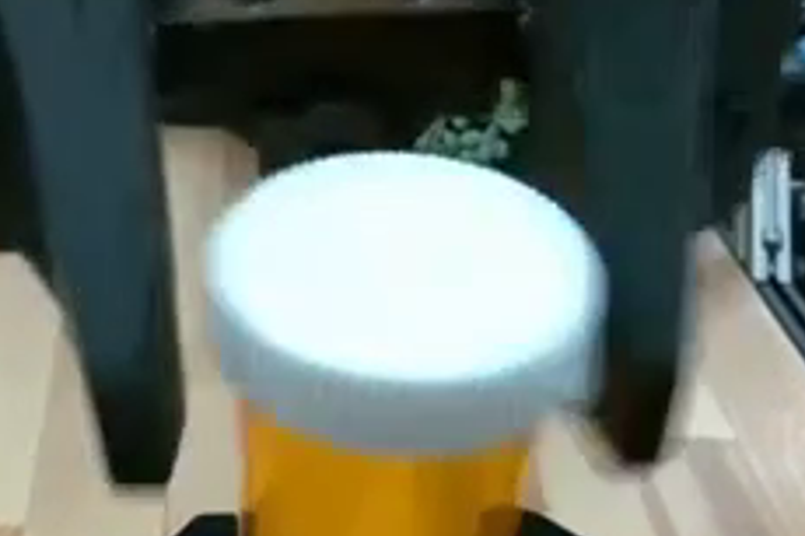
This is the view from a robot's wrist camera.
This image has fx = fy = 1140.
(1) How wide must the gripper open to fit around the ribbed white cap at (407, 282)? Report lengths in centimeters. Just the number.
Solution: 2.6
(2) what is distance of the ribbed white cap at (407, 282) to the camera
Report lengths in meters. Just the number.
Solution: 0.076
